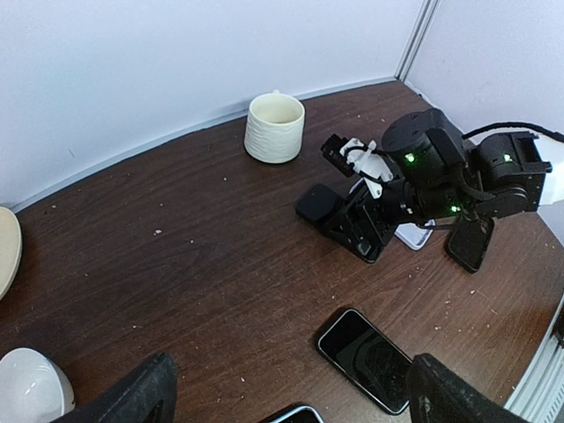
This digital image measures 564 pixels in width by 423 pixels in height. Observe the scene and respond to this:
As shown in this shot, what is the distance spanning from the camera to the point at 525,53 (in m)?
0.467

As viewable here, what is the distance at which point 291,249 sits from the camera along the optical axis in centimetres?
42.1

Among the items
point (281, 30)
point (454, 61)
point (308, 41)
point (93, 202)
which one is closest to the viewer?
point (93, 202)

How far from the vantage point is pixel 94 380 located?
28.0 centimetres

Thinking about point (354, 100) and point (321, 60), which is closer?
point (321, 60)

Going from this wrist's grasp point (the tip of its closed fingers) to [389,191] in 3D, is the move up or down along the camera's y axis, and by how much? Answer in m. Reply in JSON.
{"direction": "up", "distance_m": 0.089}

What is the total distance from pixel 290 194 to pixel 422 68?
626 millimetres

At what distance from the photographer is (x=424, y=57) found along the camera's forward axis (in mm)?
716

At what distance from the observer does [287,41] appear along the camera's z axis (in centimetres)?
51.5

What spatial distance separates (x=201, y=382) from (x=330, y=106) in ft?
1.923

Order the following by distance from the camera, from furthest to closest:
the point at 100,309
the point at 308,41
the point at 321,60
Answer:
the point at 321,60 > the point at 308,41 > the point at 100,309

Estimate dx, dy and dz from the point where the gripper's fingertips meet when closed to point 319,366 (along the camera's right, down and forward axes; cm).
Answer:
(3.5, 12.6, 24.4)

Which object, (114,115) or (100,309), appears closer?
(100,309)

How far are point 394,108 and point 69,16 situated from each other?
2.266 ft

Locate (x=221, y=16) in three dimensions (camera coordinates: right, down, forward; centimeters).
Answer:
(-11.3, -33.8, 40.1)

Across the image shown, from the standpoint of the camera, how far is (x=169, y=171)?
469mm

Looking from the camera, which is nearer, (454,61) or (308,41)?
(308,41)

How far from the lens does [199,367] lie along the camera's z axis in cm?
31.6

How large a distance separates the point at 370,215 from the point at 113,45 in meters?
0.441

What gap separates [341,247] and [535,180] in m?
0.281

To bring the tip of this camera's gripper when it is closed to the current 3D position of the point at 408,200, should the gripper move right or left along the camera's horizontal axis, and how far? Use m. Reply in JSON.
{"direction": "right", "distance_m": 0.136}

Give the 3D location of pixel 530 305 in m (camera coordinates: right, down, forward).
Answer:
(0.452, 0.158, 0.417)

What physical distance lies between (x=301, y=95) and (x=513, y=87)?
536 mm

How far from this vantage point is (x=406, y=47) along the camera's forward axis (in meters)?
0.716

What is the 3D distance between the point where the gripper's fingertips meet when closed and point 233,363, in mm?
270

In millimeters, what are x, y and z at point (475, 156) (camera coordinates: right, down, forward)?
(198, -69, 270)

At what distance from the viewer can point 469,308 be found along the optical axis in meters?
0.403
